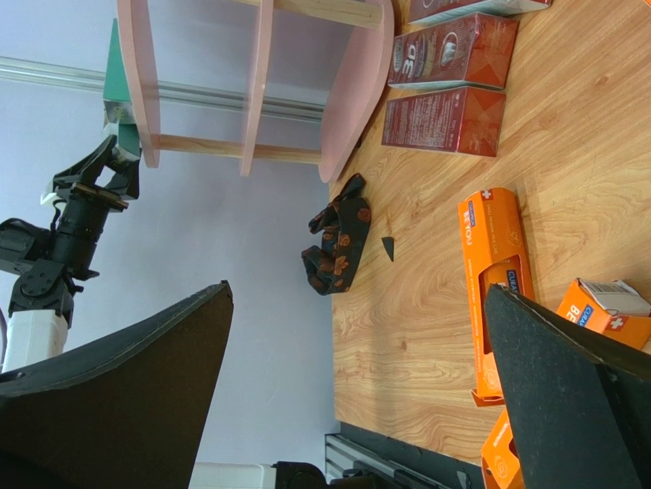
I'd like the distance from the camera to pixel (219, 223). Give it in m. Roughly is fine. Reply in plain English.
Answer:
From the lens, pixel (219, 223) is about 0.95 metres away.
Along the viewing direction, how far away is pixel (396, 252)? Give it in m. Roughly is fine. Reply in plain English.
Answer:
In this image, the depth of pixel (396, 252) is roughly 0.59 metres.
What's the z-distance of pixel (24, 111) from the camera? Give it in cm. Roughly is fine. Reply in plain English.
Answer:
Pixel (24, 111) lies at roughly 91 centimetres from the camera.
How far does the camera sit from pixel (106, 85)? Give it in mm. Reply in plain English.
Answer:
Pixel (106, 85) sits 634 millimetres from the camera.
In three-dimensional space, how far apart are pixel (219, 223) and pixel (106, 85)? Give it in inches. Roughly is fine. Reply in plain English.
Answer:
The 3D distance between pixel (219, 223) and pixel (106, 85) comes to 15 inches.
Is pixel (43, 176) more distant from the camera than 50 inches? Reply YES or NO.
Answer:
NO
